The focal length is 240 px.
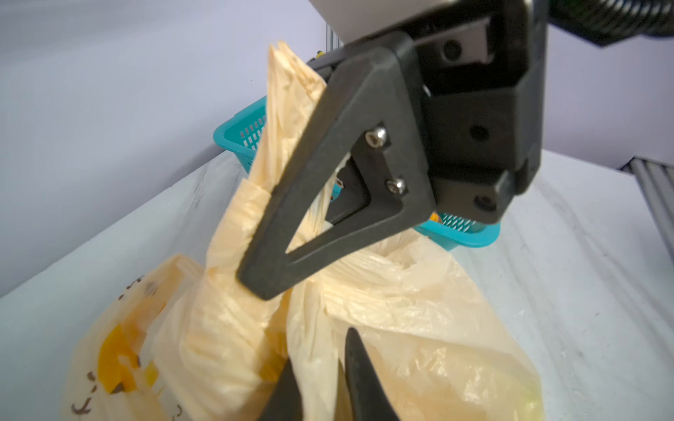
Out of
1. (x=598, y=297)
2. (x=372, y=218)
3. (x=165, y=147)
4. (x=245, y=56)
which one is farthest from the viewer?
(x=245, y=56)

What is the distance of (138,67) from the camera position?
1.063 ft

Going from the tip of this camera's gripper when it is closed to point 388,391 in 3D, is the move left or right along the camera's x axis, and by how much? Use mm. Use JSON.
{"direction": "right", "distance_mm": 23}

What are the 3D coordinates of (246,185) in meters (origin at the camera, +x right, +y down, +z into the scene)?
(-0.027, -0.007, 0.077)

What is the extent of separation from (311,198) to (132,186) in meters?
0.419

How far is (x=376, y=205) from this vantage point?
0.334 ft

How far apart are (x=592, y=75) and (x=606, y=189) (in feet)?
0.680

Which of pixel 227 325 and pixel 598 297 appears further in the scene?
pixel 598 297

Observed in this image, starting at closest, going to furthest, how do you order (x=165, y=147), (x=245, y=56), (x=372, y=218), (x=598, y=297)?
(x=372, y=218), (x=598, y=297), (x=165, y=147), (x=245, y=56)

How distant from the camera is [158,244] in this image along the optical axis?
12.75 inches

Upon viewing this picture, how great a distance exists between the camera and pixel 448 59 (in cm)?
7.4

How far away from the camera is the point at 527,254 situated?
331 mm

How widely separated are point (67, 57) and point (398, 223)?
401 mm

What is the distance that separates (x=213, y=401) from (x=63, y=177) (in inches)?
15.35

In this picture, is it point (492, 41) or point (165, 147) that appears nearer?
point (492, 41)

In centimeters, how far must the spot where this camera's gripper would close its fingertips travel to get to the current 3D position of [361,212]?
5.1

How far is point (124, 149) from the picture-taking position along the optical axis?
344 millimetres

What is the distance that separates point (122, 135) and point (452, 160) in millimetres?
428

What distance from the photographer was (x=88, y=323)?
0.256 metres

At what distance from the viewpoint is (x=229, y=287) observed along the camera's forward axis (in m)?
0.076

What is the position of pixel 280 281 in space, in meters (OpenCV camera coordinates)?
(-0.018, 0.024, 0.083)

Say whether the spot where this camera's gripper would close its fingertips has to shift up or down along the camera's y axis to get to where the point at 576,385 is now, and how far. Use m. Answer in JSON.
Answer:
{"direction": "down", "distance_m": 0.113}

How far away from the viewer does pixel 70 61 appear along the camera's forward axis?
26.9 centimetres

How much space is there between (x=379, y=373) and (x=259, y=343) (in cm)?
4.9

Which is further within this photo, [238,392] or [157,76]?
[157,76]

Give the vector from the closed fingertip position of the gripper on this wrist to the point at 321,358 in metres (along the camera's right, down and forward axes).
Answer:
(-0.002, -0.010, -0.025)

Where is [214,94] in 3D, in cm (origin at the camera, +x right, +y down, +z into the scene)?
(-21.3, -19.1, 43.2)
